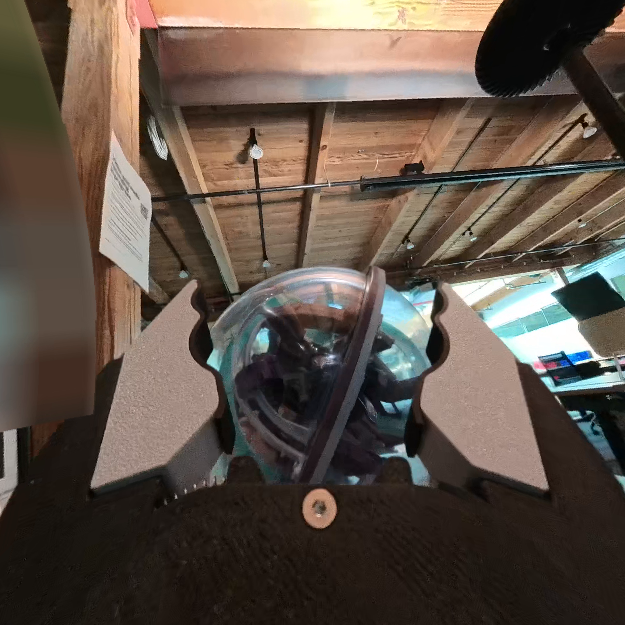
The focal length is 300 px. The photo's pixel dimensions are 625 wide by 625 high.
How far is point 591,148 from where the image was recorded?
3701 mm

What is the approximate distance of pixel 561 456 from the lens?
61 millimetres

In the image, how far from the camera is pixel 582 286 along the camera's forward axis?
1641mm

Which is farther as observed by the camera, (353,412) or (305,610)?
(353,412)

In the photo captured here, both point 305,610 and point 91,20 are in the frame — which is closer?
point 305,610

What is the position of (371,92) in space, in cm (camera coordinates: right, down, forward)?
(29.4, -110.3, 143.7)

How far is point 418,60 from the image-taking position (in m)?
1.76

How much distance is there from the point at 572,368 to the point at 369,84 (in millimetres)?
4251

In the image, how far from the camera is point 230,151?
2.85 m

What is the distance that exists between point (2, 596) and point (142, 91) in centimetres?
268.2

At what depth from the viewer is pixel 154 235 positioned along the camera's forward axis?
3842 millimetres

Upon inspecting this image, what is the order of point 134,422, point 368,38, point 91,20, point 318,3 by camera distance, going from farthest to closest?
point 368,38, point 318,3, point 91,20, point 134,422

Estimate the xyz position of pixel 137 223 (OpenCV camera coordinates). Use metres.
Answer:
(-0.598, -0.308, 1.023)

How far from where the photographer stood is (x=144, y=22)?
1.41 m

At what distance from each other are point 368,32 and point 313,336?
2.19 meters

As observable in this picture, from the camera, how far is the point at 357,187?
3707 mm

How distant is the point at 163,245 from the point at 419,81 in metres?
3.63

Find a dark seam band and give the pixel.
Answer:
(352, 362)
